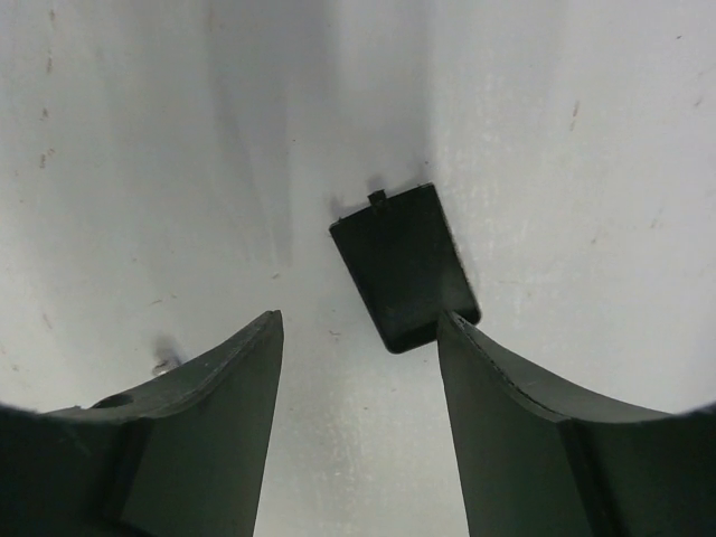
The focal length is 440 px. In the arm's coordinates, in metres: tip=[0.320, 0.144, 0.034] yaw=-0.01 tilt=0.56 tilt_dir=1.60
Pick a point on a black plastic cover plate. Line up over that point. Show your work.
Black plastic cover plate: at (396, 246)
Where the gripper would land: (361, 301)
Gap right in the image ≈ 0.013 m
Gap up in the image ≈ 0.022 m
Image right, in the arm's axes = (cos(yaw), sin(yaw)) = (cos(-0.01), sin(-0.01)) = (1.000, -0.010)
Image up, in the arm's axes = (-sin(yaw), cos(yaw)) = (0.010, 1.000)
Move = gap right × image right + gap up × image up = 0.013 × (1.000, -0.010) + 0.022 × (0.010, 1.000) = (0.013, 0.022) m
Target = tip + move = (0.320, 0.144) + (0.013, 0.022) = (0.333, 0.166) m
Length of the move = √(0.013² + 0.022²) = 0.026 m
Lined up before moving (within 0.02 m)? 0.026 ≥ 0.02, so no
